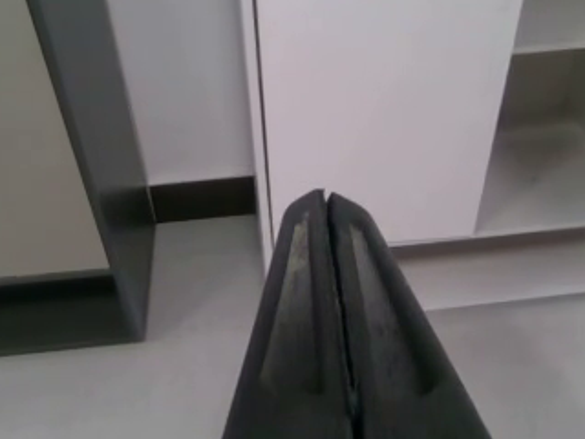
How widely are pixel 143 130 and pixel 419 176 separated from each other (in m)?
0.400

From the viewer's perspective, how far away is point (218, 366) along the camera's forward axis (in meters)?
0.729

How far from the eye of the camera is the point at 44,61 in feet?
1.667

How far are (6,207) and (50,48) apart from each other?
0.594 ft

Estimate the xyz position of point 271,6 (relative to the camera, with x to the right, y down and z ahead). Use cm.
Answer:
(-1.8, -17.6, 50.5)

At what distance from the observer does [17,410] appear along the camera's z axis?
0.686 meters

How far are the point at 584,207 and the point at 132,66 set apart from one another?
1.908 feet

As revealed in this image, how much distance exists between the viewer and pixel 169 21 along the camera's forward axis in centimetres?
74.9

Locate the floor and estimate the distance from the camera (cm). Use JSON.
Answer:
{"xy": [61, 414], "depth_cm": 68.1}

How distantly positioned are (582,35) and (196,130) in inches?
19.06

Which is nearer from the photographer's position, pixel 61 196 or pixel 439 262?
pixel 61 196

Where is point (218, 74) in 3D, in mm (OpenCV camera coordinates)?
(-98, -189, 795)

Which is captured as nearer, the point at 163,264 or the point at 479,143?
the point at 479,143

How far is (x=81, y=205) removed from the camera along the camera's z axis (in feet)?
1.980

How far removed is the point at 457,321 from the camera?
0.778 m

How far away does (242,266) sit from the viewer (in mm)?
850

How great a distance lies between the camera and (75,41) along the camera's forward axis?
1.867 ft
